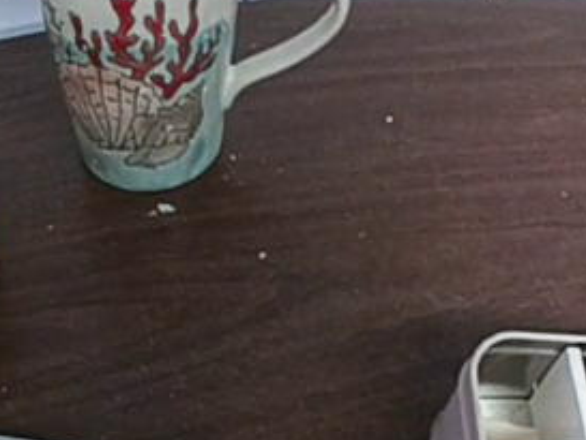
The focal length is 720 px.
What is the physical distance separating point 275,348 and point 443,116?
0.609ft

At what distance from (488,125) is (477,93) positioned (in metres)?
0.029

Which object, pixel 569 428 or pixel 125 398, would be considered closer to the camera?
pixel 569 428

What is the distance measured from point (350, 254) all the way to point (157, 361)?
0.104m

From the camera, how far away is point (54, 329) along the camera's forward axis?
0.301m

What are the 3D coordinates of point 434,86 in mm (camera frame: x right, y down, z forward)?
(85, -82, 432)

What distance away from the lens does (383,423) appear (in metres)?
0.281

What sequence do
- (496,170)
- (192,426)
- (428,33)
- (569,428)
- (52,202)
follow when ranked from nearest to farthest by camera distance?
(569,428) → (192,426) → (52,202) → (496,170) → (428,33)

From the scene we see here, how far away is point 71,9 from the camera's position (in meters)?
0.272

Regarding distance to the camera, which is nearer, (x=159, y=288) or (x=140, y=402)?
(x=140, y=402)

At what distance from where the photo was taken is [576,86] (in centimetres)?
45.1

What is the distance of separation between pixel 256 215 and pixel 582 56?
280 mm

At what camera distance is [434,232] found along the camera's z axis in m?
0.352

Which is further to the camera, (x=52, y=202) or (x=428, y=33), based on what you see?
(x=428, y=33)

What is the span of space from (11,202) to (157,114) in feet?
0.309

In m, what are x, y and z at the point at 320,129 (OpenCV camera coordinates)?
(0.015, -0.050, 0.396)

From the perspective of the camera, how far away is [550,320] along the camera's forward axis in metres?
0.321

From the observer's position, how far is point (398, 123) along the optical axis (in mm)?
406

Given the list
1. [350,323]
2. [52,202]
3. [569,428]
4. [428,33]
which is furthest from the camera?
[428,33]

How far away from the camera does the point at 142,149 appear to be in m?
0.332

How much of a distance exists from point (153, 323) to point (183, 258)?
37mm

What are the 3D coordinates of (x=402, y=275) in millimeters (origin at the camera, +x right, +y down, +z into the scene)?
(51, 26, 333)

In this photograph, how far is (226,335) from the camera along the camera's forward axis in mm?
304
